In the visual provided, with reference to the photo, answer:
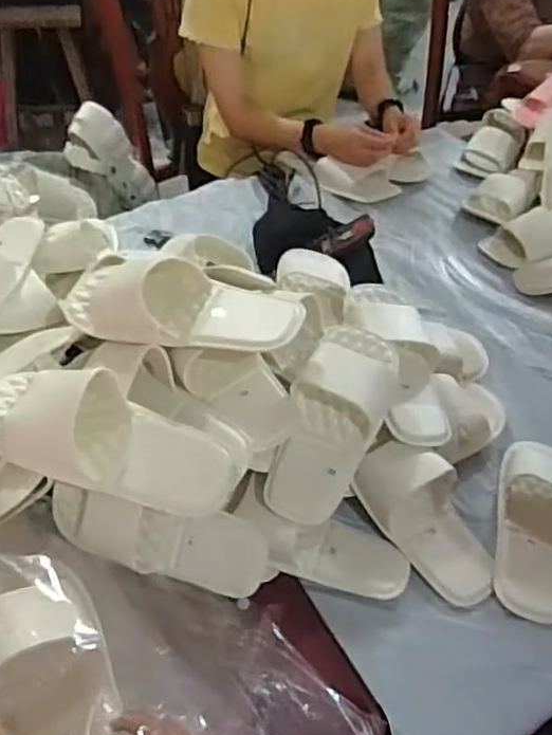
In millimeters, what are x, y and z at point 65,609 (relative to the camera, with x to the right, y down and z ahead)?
(-184, 211, 559)

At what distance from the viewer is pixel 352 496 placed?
70.9 centimetres

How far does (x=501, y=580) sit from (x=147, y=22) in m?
1.27

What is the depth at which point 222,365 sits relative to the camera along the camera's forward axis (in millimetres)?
725

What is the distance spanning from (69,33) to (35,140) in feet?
1.22

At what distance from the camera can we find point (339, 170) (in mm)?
1139

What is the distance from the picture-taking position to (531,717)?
1.926ft

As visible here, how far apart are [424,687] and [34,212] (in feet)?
3.21

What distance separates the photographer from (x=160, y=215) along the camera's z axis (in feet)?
3.70

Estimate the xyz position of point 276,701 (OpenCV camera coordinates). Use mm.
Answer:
(1, 303, 575)

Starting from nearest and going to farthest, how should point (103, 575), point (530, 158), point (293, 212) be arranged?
point (103, 575)
point (293, 212)
point (530, 158)

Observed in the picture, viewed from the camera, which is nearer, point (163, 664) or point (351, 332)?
point (163, 664)

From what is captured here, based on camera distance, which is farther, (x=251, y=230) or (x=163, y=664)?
(x=251, y=230)

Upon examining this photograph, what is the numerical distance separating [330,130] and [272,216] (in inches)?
8.71

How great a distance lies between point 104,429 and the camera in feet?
2.06

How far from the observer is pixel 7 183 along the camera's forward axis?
1.19 meters

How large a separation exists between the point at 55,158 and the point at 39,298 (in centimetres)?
54.3

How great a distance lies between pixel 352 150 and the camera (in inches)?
45.48

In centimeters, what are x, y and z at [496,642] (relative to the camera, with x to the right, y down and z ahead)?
(21.3, 26.6, 61.8)

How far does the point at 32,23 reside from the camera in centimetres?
221.3

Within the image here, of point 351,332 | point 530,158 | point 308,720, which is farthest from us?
point 530,158

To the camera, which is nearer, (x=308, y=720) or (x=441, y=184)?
(x=308, y=720)

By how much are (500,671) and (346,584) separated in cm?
16.5
